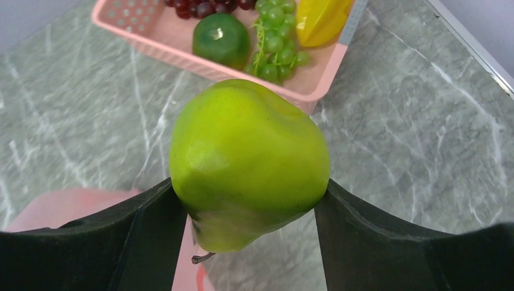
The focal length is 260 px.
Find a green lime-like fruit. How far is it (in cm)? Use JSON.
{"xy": [222, 42], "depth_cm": 30.3}
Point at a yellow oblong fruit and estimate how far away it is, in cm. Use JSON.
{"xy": [322, 14], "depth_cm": 29.4}
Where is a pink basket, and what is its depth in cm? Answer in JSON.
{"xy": [142, 20], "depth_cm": 36.5}
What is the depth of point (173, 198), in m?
0.117
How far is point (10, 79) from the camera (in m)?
0.431
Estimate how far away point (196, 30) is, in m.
0.317
